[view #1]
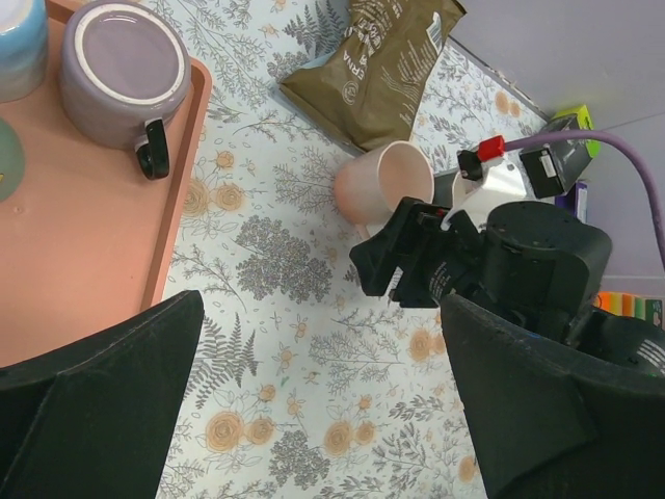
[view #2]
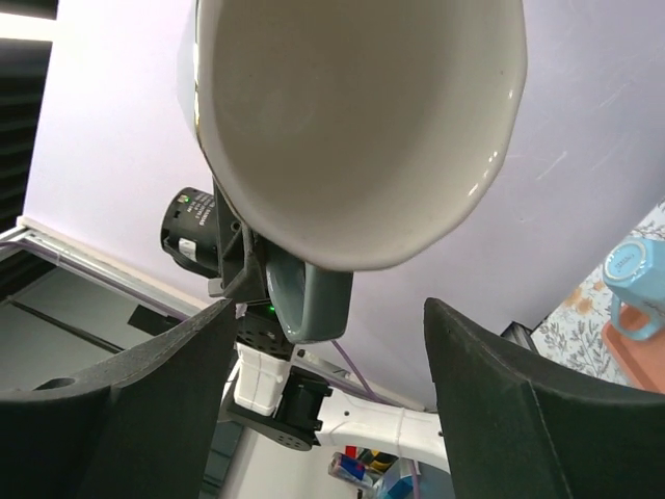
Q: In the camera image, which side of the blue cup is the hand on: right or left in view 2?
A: left
